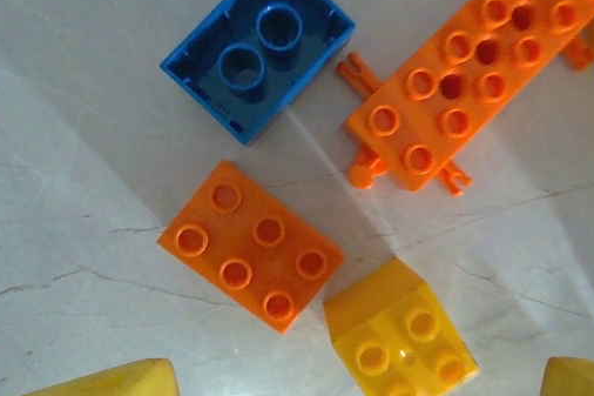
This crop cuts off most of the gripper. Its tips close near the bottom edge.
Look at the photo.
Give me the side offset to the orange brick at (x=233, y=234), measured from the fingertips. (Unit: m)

left by 0.037 m

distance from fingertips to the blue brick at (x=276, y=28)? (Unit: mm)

approximately 103 mm

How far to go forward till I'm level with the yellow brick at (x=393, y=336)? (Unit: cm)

approximately 3.1 cm

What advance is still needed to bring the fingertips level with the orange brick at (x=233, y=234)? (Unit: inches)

approximately 2.1 in

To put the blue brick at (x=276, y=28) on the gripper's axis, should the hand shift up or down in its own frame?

up

